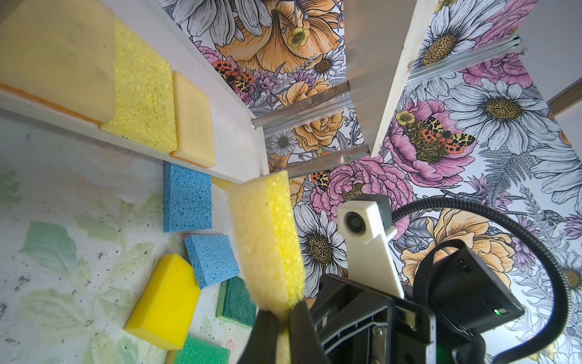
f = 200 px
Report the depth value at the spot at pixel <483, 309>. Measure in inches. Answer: Roughly 6.9 in.
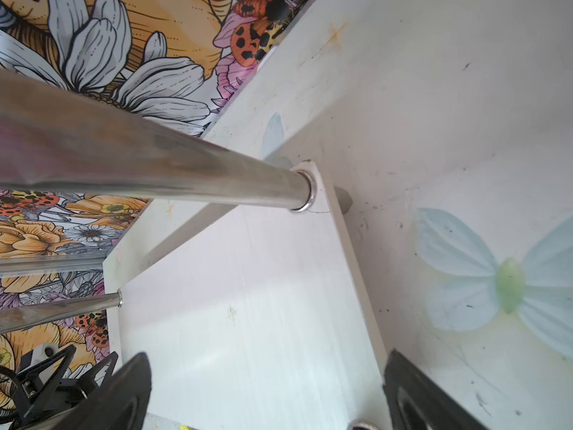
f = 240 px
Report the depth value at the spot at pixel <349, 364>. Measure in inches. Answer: Roughly 6.3 in.
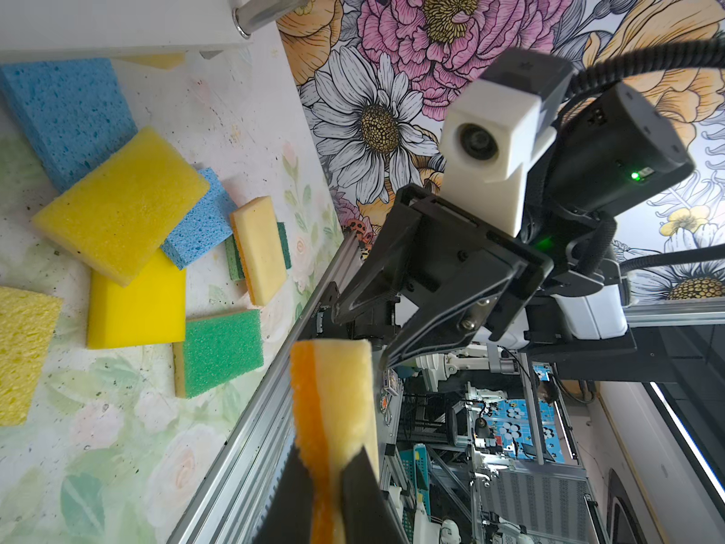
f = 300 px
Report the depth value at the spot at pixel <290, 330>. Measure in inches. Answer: Roughly 19.2 in.
